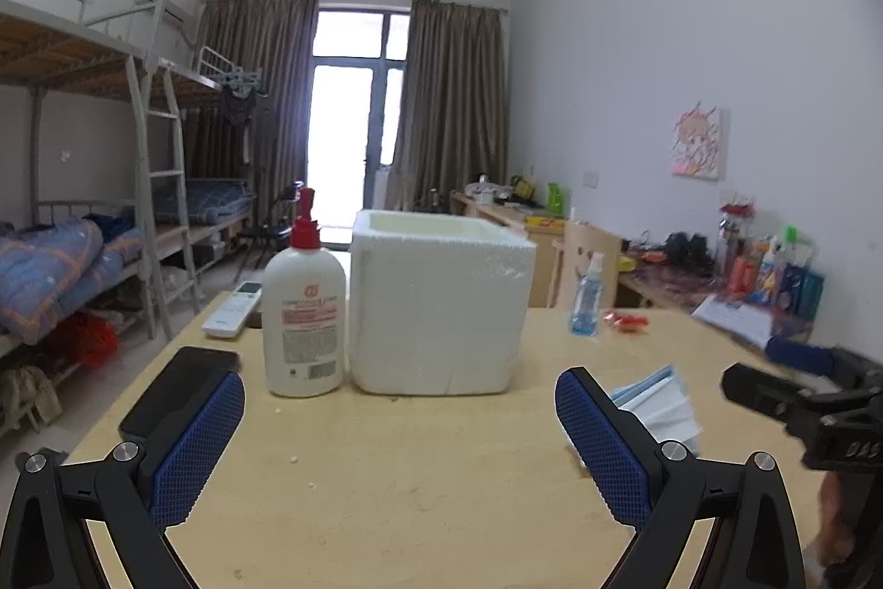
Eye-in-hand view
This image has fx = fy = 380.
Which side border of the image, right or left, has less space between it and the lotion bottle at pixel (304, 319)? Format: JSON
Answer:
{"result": "left"}
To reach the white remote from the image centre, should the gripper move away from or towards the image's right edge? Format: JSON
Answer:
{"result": "away from"}
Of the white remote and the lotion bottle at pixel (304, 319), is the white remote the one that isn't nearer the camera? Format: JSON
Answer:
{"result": "yes"}
